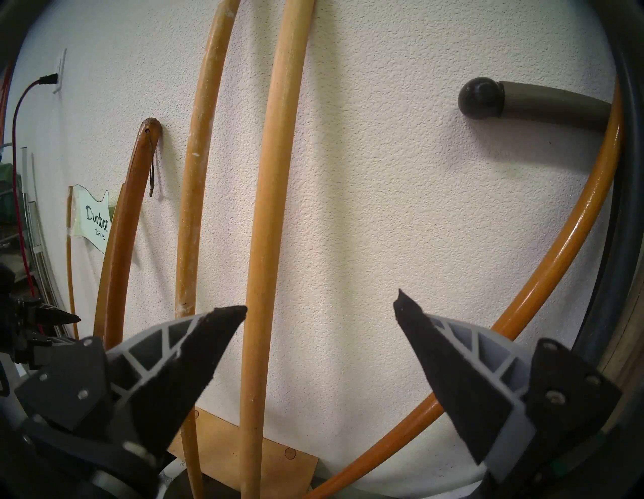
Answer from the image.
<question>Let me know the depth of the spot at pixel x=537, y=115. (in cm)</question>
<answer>about 17.6 centimetres</answer>
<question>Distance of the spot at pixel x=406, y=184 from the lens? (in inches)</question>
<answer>about 10.6 inches</answer>
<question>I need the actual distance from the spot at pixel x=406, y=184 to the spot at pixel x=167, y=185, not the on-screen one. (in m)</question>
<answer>about 0.364 metres</answer>
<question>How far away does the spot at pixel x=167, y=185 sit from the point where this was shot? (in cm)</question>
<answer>about 38.0 centimetres</answer>
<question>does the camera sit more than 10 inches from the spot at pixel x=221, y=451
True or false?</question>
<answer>true</answer>
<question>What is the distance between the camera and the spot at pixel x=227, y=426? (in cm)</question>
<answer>about 55.2 centimetres</answer>
